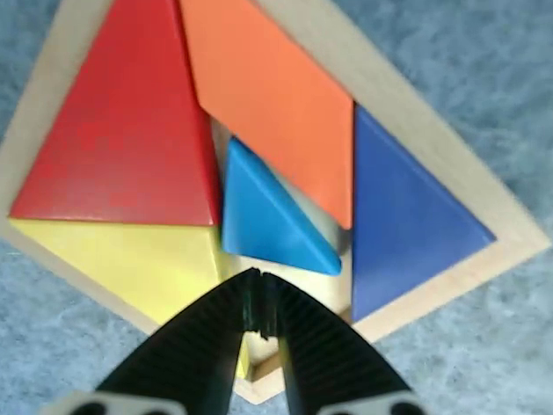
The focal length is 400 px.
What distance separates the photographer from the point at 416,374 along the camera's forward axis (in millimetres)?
141

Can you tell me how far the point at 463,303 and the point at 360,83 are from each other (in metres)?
0.077

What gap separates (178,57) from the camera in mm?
89

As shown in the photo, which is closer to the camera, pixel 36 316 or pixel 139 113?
pixel 139 113

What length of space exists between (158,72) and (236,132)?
0.072ft

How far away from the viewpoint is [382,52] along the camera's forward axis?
0.088 metres

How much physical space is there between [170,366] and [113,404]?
0.59 inches

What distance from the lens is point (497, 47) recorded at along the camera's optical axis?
0.083 metres

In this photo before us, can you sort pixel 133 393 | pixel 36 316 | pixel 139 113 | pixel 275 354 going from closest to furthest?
1. pixel 133 393
2. pixel 139 113
3. pixel 275 354
4. pixel 36 316

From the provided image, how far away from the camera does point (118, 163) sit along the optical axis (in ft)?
0.351

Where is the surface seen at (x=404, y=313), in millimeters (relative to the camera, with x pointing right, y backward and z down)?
(38, -117, 32)

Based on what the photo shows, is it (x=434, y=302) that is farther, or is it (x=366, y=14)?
(x=434, y=302)

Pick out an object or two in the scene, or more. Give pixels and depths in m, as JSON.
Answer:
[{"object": "orange parallelogram", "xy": [270, 93], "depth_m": 0.090}, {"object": "tray", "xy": [436, 149], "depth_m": 0.090}, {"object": "large yellow triangle", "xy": [147, 260], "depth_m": 0.125}, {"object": "dark blue triangle", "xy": [401, 216], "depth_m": 0.100}, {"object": "large red triangle", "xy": [129, 127], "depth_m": 0.101}, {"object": "small light-blue triangle", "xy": [270, 224], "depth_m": 0.108}]

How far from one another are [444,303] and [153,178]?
3.49 inches

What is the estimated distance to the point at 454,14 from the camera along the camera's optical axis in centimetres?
8.2

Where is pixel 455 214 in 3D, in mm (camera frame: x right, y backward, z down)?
(44, -97, 2)

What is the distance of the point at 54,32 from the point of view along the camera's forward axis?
0.092 meters

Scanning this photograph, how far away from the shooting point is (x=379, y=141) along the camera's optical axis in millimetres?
91
